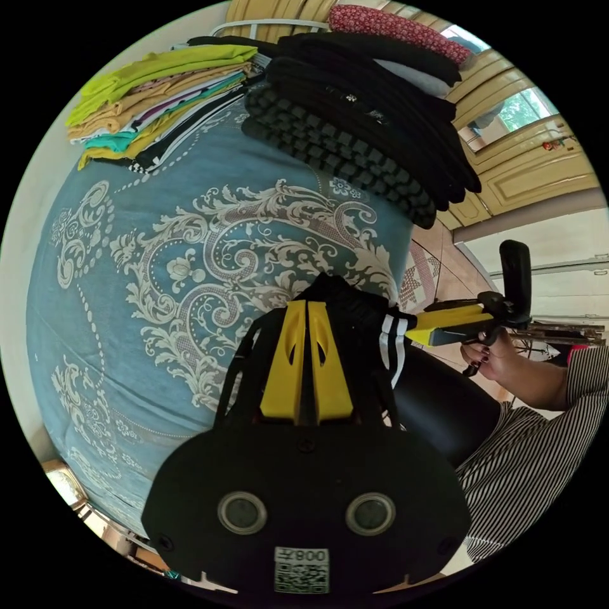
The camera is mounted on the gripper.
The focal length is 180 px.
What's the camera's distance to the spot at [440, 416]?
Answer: 25 centimetres
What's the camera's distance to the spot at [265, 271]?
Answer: 26 centimetres
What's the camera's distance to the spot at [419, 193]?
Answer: 24 centimetres
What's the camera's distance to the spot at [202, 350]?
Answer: 24 centimetres
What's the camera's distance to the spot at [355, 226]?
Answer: 29 centimetres
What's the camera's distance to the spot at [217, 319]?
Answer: 25 centimetres
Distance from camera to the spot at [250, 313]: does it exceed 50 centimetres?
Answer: No
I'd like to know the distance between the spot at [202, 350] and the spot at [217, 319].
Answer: 6 centimetres
